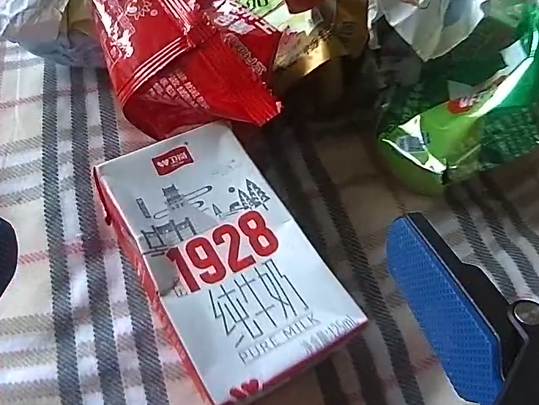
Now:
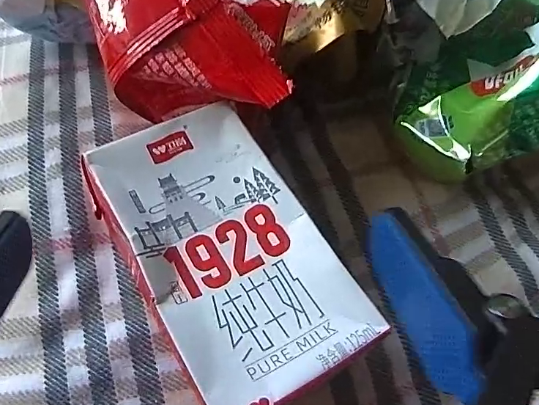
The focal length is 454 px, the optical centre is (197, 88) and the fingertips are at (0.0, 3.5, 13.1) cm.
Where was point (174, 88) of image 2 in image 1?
[176, 109]
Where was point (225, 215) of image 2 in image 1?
[221, 220]
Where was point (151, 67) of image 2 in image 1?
[156, 89]
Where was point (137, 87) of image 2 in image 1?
[143, 108]
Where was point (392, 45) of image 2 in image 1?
[376, 68]
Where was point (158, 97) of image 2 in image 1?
[161, 117]
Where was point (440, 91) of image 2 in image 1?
[420, 110]
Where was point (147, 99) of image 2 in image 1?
[152, 118]
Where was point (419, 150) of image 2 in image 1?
[400, 164]
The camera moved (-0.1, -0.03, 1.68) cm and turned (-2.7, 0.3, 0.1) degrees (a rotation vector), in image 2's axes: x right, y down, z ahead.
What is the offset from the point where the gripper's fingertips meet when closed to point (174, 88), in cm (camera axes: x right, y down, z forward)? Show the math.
In image 1: (176, 109)
Lens distortion: small
Corrected for the turn = (176, 109) rotated by (2.7, -0.3, -0.1) degrees = (174, 88)
Parallax in x = 174 − 174 = 0 px, too small to triangulate
Depth by eye ≈ 13.7 cm
Right of the camera = (x − centre x) × depth / focal length = (174 − 197) × 13.7 / 454 = -0.7 cm
Down from the camera = (y − centre y) × depth / focal length = (88 − 88) × 13.7 / 454 = 0.0 cm
Offset = (right, down, depth) − fingertips = (-0.7, 0.0, 13.7) − (0.0, 3.5, 13.1) = (-0.7, -3.5, 0.6) cm
Between the fingers? no
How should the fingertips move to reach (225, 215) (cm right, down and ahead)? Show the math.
In image 1: (221, 220)
Lens distortion: small
Corrected for the turn = (221, 220) rotated by (2.7, -0.3, -0.1) degrees = (219, 197)
Parallax in y = 197 − 215 = -18 px
Pixels from centre = 197 − 88 = 109 px
Depth = (focal length × move down − pixels from centre × move ahead) / parallax = (454 × (-0.03) − 109 × 1.68) / (-18) = (-13.62 − 183.12) / (-18) = -196.74 / (-18) = 10.9 cm
Right of the camera = (x − centre x) × depth / focal length = (225 − 197) × 10.9 / 454 = 0.7 cm
Down from the camera = (y − centre y) × depth / focal length = (215 − 88) × 10.9 / 454 = 3.0 cm
Offset = (right, down, depth) − fingertips = (0.7, 3.0, 10.9) − (0.0, 3.5, 13.1) = (0.7, -0.5, -2.2) cm
Between the fingers? yes
